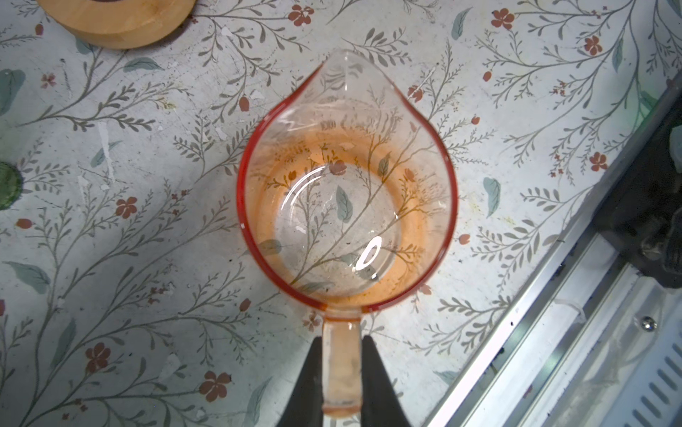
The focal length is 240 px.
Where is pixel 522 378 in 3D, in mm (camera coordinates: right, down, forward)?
(124, 105, 164)

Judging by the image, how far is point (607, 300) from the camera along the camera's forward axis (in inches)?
6.83

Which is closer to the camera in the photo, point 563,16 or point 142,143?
point 142,143

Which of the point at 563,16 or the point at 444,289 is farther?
the point at 563,16

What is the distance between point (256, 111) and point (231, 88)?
24mm

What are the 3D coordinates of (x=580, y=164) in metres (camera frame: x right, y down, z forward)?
(0.186, -0.035, 0.185)

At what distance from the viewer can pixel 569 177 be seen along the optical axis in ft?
0.602

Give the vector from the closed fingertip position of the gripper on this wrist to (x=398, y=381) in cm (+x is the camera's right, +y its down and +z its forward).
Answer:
(3.8, 5.2, 6.4)

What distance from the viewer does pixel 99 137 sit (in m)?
0.165

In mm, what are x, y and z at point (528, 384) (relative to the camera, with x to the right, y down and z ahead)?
(128, 109, 164)

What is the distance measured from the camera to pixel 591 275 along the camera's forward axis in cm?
17.5

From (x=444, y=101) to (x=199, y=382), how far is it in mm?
249

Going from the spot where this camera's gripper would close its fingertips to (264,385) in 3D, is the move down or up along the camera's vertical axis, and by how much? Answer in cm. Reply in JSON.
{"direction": "down", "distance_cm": 5.2}

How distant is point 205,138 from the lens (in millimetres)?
170

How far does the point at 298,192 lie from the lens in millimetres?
164

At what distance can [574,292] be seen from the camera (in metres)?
0.173

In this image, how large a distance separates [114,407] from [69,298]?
0.070 m

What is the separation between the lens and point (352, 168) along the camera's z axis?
0.169 meters

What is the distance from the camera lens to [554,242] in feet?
0.579

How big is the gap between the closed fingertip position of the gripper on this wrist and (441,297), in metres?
0.102

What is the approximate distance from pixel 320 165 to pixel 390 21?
0.409 ft

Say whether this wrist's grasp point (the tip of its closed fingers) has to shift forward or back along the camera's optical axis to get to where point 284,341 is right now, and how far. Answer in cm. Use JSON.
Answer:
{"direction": "forward", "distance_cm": 6.3}

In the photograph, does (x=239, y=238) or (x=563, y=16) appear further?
(x=563, y=16)

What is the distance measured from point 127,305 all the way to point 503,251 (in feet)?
0.844

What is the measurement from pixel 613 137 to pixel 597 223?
0.068m
